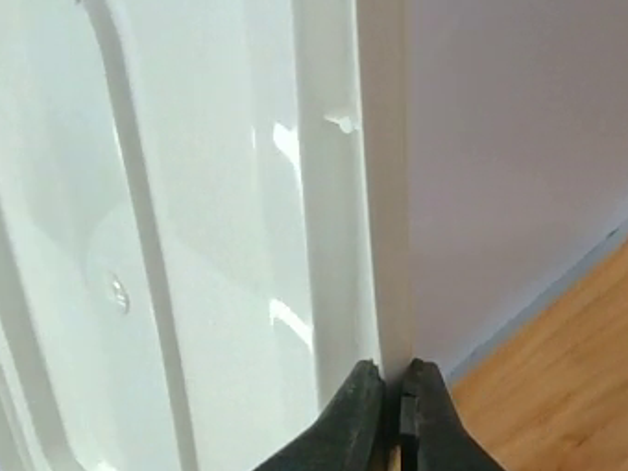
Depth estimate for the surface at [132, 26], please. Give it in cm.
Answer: About 17.6 cm
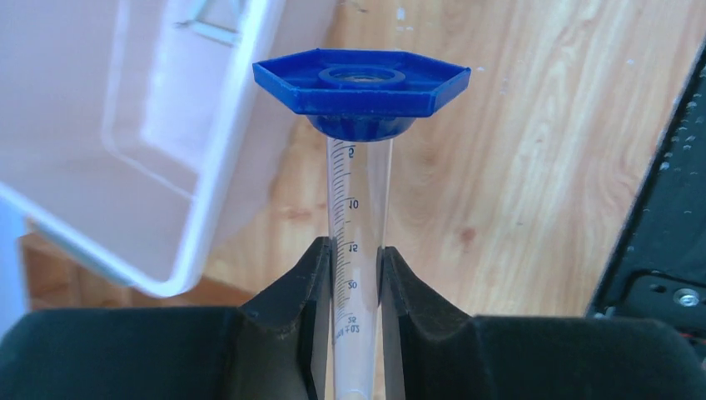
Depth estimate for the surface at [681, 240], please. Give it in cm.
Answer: About 27.7 cm
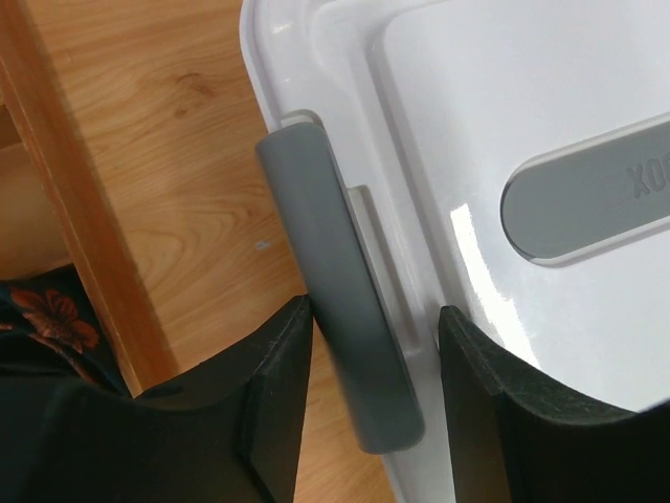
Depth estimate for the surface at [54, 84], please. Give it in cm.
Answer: About 28.4 cm
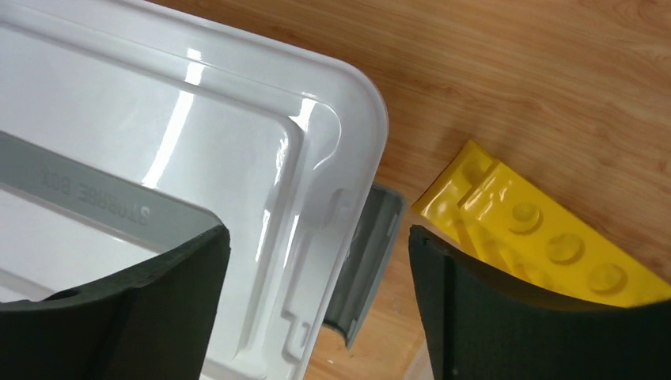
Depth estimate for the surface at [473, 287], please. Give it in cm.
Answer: About 8.1 cm
